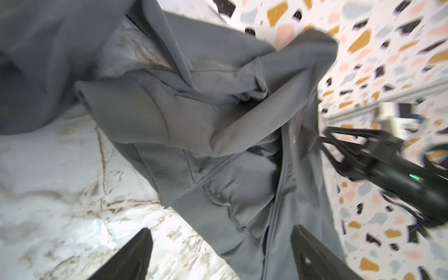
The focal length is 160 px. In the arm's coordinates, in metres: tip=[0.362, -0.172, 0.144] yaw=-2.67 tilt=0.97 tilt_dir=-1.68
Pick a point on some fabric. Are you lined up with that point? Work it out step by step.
Fabric: pixel (210, 121)
Spot straight below the gripper: (150, 218)
Error right in the picture ≈ 0.060 m
Error up in the picture ≈ 0.125 m
Picture right, in the arm's axes = (cos(yaw), sin(yaw)) = (cos(-2.67), sin(-2.67)) = (-0.891, -0.454)
Picture up, in the arm's axes = (-sin(yaw), cos(yaw)) = (0.454, -0.891)
Move = error right · picture right + error up · picture up = 0.060 · (-0.891, -0.454) + 0.125 · (0.454, -0.891) = (0.003, -0.139) m
Goal = tip + move = (0.362, -0.172) + (0.003, -0.139) = (0.365, -0.311) m
Length of the move = √(0.003² + (-0.139)²) = 0.139 m
Lined up (within 0.02 m)? 0.139 ≥ 0.02, so no
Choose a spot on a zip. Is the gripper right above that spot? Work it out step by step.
Zip: pixel (274, 213)
Spot straight below the gripper: (150, 218)
Error right in the picture ≈ 0.222 m
Error up in the picture ≈ -0.004 m
Picture right, in the arm's axes = (cos(yaw), sin(yaw)) = (cos(-2.67), sin(-2.67)) = (-0.891, -0.454)
Picture up, in the arm's axes = (-sin(yaw), cos(yaw)) = (0.454, -0.891)
Move = error right · picture right + error up · picture up = 0.222 · (-0.891, -0.454) + (-0.004) · (0.454, -0.891) = (-0.200, -0.097) m
Goal = tip + move = (0.362, -0.172) + (-0.200, -0.097) = (0.162, -0.269) m
Length of the move = √((-0.200)² + (-0.097)²) = 0.222 m
Lined up (within 0.02 m)? 0.222 ≥ 0.02, so no
